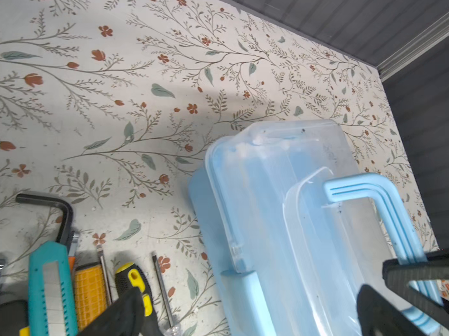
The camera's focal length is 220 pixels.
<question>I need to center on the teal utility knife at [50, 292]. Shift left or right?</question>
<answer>Left.</answer>
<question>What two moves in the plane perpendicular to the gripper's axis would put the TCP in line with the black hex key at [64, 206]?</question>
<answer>Left by 18 cm, down by 3 cm.</answer>
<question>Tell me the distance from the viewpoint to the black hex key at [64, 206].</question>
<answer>21 cm.</answer>
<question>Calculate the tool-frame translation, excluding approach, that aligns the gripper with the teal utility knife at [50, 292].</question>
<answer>Left by 16 cm, down by 7 cm.</answer>
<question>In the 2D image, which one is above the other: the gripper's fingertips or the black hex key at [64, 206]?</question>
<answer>The black hex key at [64, 206].</answer>
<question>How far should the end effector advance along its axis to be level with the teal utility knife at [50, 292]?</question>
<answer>6 cm.</answer>
